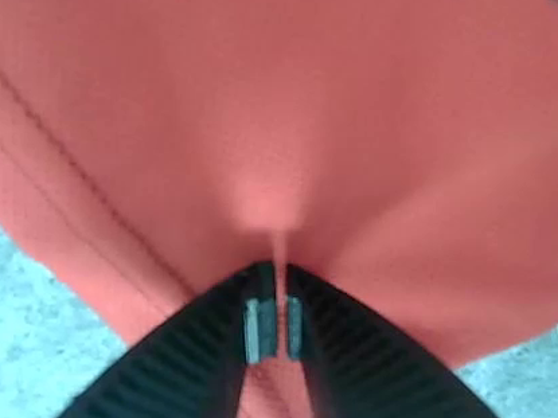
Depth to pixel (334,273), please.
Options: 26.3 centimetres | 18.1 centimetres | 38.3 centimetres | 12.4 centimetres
12.4 centimetres

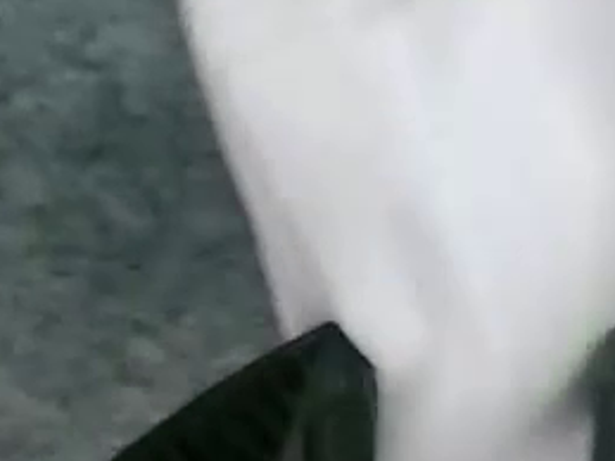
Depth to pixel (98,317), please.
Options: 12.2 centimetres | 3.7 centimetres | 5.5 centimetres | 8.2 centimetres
12.2 centimetres

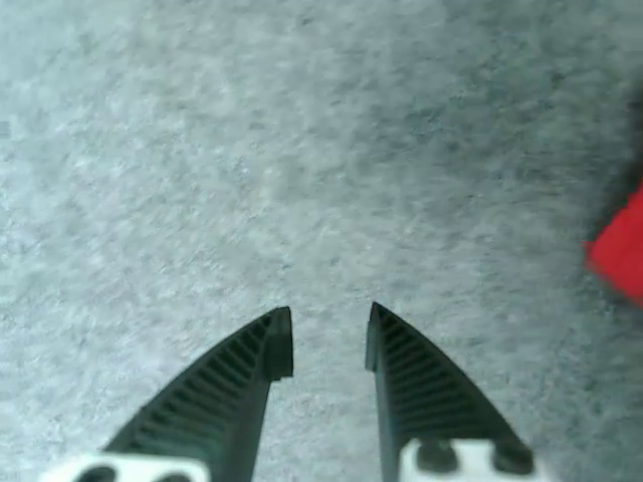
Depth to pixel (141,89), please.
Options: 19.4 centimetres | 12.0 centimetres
19.4 centimetres

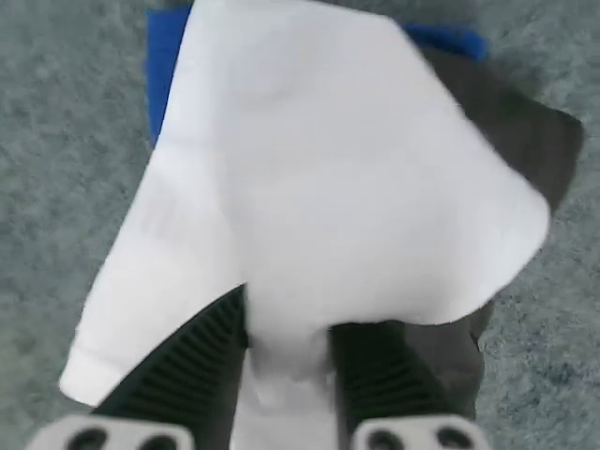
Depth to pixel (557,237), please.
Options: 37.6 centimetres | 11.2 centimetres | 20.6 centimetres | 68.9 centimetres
20.6 centimetres

